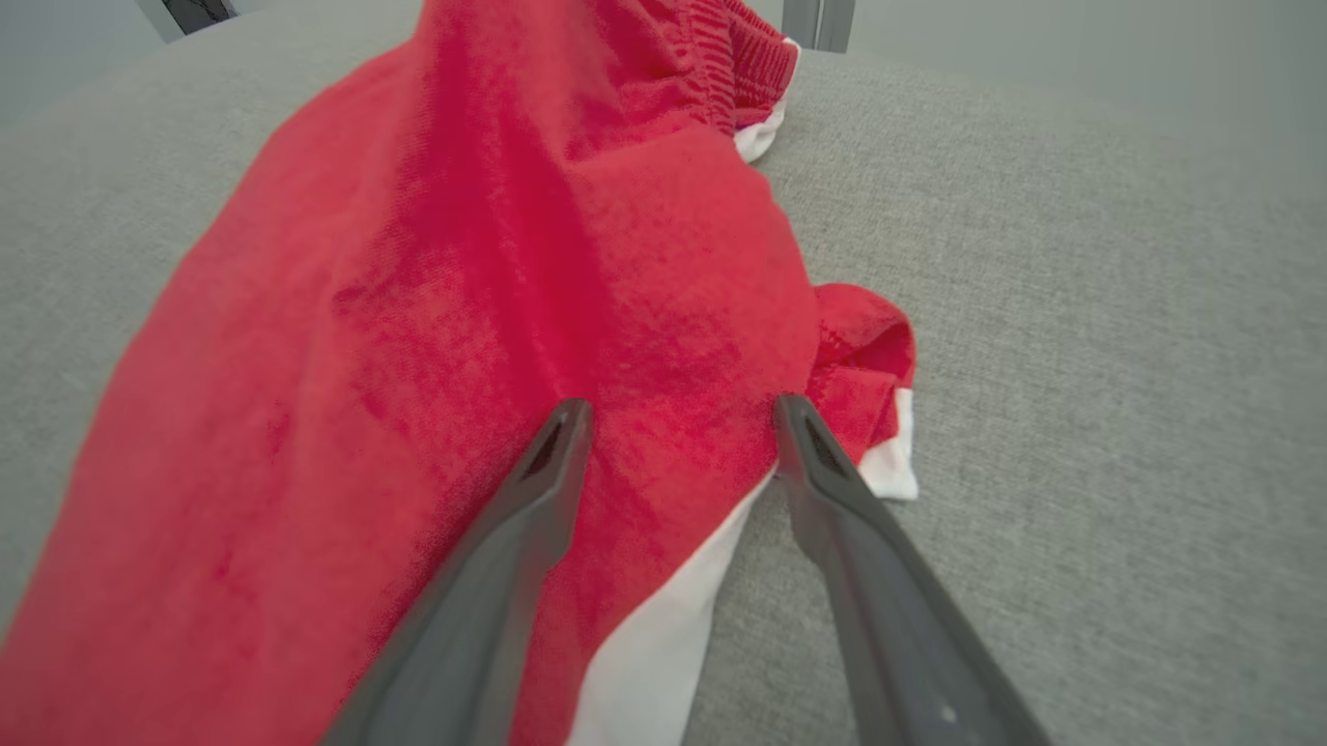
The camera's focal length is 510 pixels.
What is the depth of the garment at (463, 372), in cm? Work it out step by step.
Actual span ≈ 17.3 cm
Endpoints: (115, 372), (911, 372)
Span in pixels = 911 - 115 = 796 px
Distance = focal length · actual span / span in pixels = 510 · 17.3 / 796 = 11.1 cm
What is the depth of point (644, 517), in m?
0.10
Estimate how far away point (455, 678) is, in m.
0.06
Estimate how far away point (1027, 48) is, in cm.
46.5
